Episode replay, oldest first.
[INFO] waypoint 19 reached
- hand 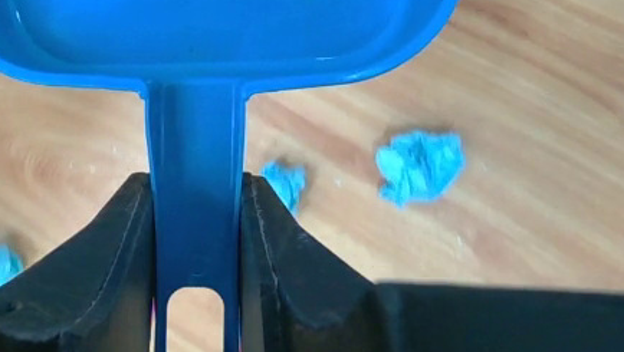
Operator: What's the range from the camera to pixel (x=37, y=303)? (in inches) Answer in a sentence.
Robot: That's 2.8 inches.
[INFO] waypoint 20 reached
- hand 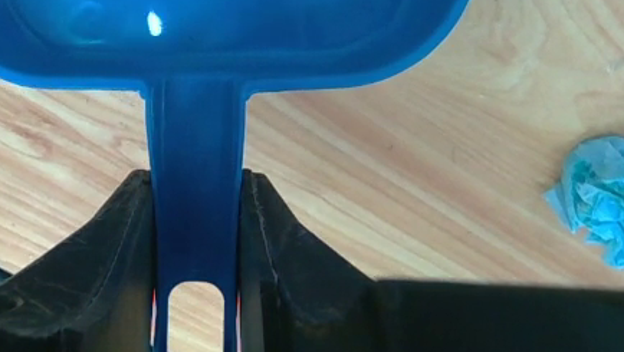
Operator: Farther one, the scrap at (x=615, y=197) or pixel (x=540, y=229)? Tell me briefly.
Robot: pixel (x=540, y=229)
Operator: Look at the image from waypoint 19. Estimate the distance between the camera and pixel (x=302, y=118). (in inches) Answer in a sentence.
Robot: The depth is 13.4 inches.
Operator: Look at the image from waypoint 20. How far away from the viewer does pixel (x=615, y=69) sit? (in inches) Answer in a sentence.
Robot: I'd estimate 8.3 inches.
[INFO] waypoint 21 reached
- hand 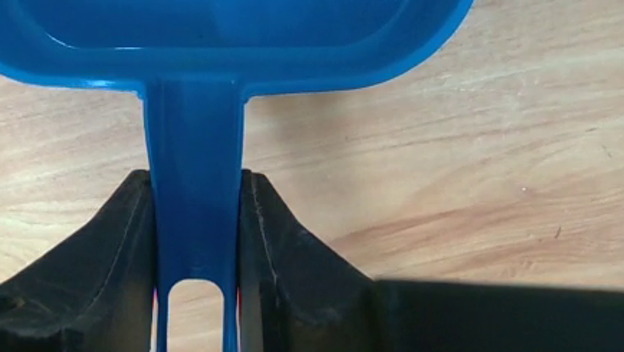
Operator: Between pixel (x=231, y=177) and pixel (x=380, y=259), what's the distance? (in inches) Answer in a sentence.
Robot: The distance is about 3.8 inches.
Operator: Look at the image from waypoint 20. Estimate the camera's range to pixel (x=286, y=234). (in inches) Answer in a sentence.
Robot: It's about 4.2 inches away.
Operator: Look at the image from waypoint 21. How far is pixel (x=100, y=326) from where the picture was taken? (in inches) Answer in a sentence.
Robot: It's 2.8 inches away.
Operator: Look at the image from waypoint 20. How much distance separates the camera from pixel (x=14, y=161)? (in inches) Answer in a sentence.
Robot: It's roughly 7.7 inches from the lens.
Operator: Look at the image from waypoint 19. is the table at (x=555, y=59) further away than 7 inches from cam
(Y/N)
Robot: Y
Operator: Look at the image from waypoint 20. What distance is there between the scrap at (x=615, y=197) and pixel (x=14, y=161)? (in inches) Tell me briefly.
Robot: About 7.5 inches apart.
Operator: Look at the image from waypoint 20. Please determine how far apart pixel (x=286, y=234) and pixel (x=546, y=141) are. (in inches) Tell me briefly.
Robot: Roughly 5.6 inches.
